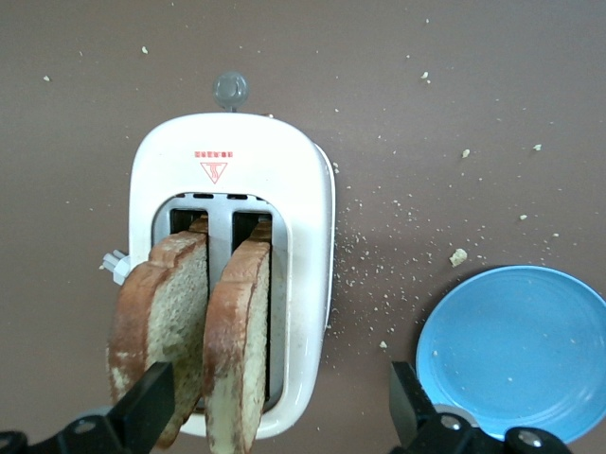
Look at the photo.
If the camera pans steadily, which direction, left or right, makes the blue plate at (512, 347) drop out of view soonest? left
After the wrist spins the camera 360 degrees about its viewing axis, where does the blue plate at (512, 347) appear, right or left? right
